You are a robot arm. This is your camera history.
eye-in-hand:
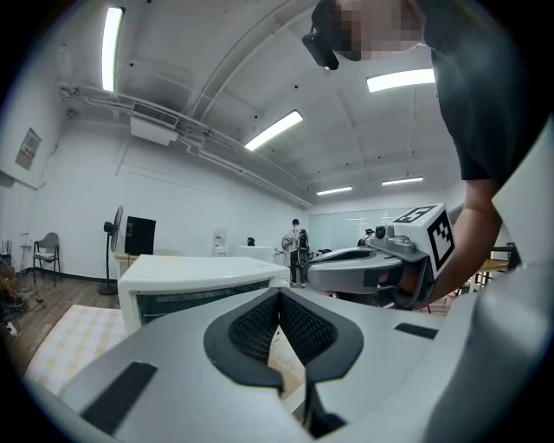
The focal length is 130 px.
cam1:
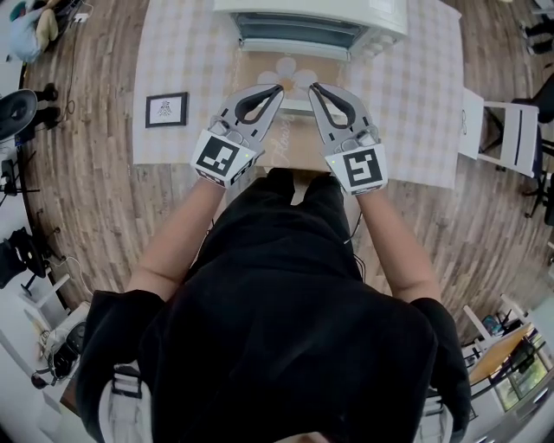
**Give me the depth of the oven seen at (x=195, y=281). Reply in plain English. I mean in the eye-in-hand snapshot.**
0.21m, roughly.

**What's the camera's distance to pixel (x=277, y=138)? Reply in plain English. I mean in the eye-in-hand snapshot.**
About 3.00m.

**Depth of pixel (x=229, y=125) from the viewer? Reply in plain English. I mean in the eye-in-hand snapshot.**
Its depth is about 2.46m.

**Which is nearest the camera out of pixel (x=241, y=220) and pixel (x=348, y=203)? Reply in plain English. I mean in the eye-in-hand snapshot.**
Pixel (x=241, y=220) is closer.

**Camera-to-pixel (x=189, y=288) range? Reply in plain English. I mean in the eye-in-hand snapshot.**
Pixel (x=189, y=288) sits about 0.20m away.

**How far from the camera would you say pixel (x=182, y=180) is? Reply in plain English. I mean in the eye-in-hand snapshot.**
About 2.40m.

